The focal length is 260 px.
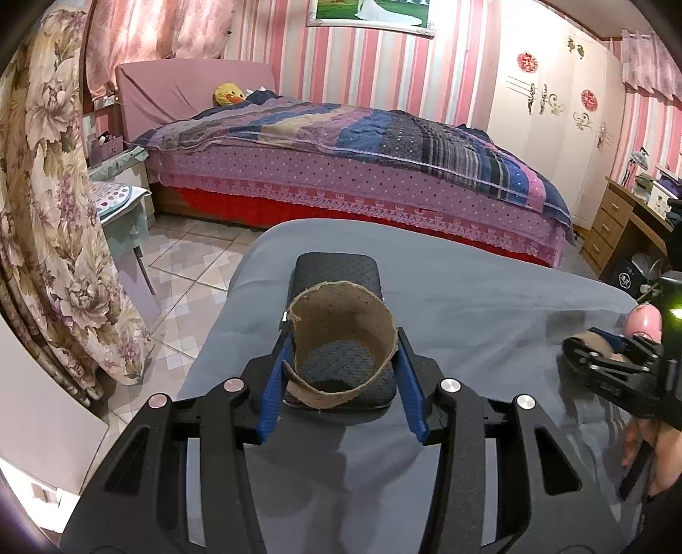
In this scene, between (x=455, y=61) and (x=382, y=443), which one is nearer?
(x=382, y=443)

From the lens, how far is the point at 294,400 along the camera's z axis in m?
0.15

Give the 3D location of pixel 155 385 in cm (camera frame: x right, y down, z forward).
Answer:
(-54.3, 33.3, 57.7)

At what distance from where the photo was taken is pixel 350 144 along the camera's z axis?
0.88 metres

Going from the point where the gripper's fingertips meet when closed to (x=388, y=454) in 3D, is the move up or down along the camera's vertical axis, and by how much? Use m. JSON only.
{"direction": "down", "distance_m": 0.076}

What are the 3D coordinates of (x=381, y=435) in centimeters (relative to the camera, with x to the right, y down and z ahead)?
(2.5, 10.3, 14.0)

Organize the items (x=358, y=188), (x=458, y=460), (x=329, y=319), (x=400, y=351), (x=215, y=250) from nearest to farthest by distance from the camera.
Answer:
(x=458, y=460) < (x=400, y=351) < (x=329, y=319) < (x=358, y=188) < (x=215, y=250)

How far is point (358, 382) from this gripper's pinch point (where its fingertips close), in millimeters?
55

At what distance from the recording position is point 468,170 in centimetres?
82.1

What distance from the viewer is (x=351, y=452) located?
131 millimetres

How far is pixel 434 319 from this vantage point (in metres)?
0.23

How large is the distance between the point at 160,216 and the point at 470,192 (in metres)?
1.64

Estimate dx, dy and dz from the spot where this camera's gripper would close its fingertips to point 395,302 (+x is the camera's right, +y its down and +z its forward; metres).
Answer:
(0.051, -0.006, 0.109)

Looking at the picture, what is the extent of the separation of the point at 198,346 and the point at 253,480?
0.74 meters

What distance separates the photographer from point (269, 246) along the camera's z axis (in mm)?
292

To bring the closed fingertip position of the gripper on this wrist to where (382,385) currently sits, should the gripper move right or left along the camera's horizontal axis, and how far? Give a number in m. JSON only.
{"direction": "right", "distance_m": 0.028}

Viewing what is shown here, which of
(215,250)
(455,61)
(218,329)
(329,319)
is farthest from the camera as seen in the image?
(455,61)

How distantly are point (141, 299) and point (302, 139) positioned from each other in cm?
80.3

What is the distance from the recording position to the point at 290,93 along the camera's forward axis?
7.940 ft

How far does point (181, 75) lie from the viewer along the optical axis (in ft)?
3.85

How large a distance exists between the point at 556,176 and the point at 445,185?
196.3 centimetres

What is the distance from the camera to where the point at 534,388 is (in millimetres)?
172

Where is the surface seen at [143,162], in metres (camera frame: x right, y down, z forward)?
(-1.042, -0.574, 1.009)

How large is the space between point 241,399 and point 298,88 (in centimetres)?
312.0

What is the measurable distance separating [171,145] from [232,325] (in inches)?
48.95

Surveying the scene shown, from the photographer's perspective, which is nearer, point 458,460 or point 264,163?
point 458,460

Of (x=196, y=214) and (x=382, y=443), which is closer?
(x=382, y=443)
